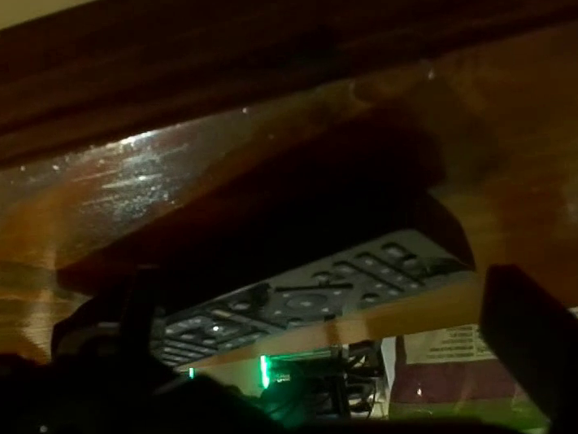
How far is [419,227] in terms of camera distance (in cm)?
17.7

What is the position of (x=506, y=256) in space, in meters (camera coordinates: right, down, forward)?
(0.089, 0.016, 0.261)

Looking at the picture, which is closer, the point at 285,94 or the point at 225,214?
the point at 285,94

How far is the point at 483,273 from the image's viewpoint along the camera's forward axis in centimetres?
27.4

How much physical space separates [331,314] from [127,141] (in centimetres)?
10.0

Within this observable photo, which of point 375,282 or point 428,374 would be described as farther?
point 428,374

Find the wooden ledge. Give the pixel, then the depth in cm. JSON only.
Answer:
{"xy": [554, 116], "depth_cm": 17.3}

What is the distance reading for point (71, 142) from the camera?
0.152 m

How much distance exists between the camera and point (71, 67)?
151mm

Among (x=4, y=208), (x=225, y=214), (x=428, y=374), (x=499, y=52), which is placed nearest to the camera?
(x=499, y=52)

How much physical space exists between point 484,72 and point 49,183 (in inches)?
4.67

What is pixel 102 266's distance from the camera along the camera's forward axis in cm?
21.8

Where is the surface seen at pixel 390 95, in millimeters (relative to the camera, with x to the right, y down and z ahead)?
(25, -30, 153)

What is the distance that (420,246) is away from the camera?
0.596 feet

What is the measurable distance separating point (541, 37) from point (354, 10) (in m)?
0.042

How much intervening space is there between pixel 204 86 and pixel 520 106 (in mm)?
84

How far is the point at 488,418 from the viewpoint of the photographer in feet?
1.547

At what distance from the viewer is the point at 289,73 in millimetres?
146
